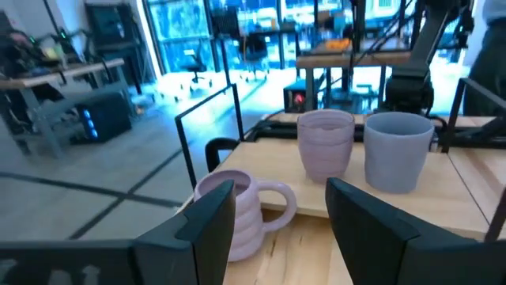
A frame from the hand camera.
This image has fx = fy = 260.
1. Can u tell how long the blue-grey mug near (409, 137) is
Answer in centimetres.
12.0cm
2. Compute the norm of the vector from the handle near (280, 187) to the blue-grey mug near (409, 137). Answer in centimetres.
17.7cm
